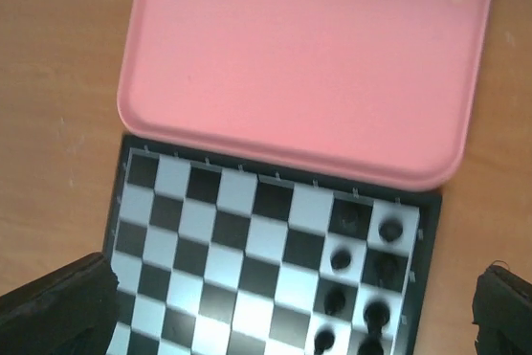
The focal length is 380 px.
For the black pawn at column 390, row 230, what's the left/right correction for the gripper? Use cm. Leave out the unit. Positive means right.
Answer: 6.8
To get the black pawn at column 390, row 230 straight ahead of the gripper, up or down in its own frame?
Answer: down
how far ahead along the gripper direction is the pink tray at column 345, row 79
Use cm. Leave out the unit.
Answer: 22.9
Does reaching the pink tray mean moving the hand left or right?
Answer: right
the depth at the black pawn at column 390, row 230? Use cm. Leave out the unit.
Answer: 27.8
